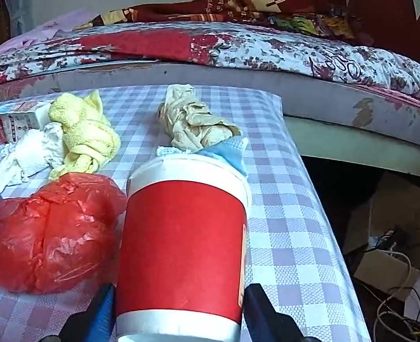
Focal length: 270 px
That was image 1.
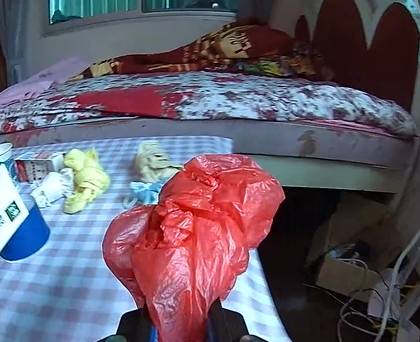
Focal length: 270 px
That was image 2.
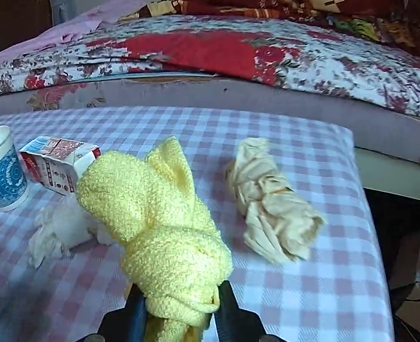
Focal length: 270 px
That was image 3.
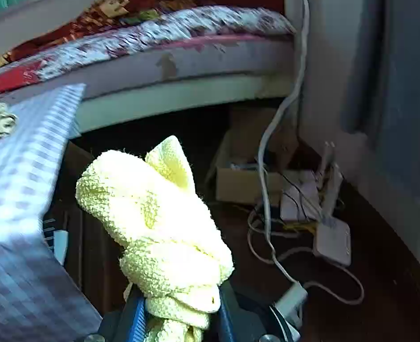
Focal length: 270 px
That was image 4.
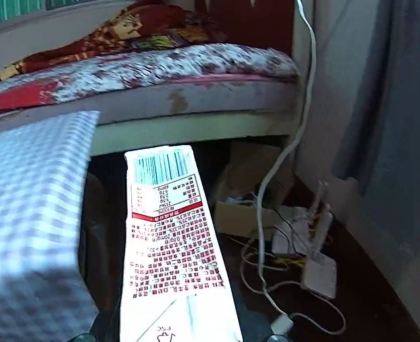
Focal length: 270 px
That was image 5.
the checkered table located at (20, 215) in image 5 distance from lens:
11 inches
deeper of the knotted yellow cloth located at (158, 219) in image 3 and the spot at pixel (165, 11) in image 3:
the spot at pixel (165, 11) in image 3
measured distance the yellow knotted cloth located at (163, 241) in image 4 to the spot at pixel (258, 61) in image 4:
33 inches
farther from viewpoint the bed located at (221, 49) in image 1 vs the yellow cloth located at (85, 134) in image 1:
the bed
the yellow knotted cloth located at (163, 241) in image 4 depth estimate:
4 inches
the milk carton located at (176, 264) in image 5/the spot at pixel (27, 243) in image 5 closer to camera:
the milk carton located at (176, 264) in image 5
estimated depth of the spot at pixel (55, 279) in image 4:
9 inches
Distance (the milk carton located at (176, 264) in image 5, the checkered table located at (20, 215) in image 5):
12 inches
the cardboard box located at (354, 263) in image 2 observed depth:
28 inches
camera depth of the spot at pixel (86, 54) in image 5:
54 inches
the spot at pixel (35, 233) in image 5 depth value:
10 inches
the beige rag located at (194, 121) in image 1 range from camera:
10 inches
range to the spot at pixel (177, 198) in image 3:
5 inches
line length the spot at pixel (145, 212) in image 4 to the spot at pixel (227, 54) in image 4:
30 inches
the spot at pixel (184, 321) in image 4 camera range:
3 inches
